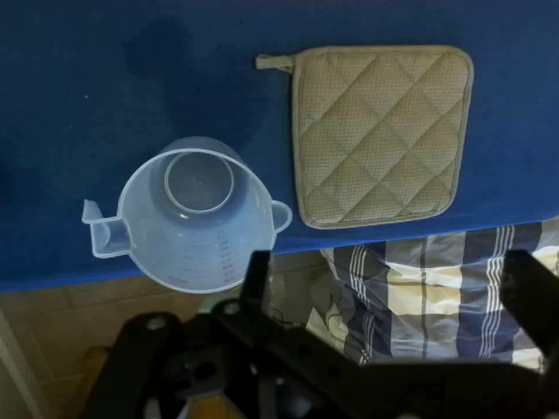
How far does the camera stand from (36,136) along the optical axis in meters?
0.439

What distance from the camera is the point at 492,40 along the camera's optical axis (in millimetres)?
466

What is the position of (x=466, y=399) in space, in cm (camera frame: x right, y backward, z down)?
(3.7, -8.2, 3.8)

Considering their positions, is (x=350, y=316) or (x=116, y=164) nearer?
(x=116, y=164)

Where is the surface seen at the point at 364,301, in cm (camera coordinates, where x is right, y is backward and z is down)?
(20.7, -102.9, 22.4)

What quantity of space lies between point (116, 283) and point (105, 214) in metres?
1.143

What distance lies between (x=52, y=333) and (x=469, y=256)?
1.440 metres

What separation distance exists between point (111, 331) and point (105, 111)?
1366mm

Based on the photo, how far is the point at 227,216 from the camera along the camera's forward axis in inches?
19.72

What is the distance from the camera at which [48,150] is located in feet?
1.463

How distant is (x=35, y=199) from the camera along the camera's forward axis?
465mm

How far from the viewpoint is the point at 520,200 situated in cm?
57.5

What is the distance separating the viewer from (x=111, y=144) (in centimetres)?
45.3

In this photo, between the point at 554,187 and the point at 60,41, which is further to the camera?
the point at 554,187

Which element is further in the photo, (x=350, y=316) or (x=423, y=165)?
(x=350, y=316)

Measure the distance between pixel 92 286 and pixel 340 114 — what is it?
1.323m

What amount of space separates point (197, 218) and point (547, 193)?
47.7 centimetres

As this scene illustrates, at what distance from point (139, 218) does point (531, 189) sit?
505 mm

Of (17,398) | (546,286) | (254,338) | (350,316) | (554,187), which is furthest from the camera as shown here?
(17,398)

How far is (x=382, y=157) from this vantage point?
49.7 cm

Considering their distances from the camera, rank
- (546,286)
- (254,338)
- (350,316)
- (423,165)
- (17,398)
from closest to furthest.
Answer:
(254,338) → (546,286) → (423,165) → (350,316) → (17,398)

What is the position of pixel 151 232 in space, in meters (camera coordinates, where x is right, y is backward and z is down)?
(-0.123, -0.420, 0.022)

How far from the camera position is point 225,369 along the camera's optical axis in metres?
0.117
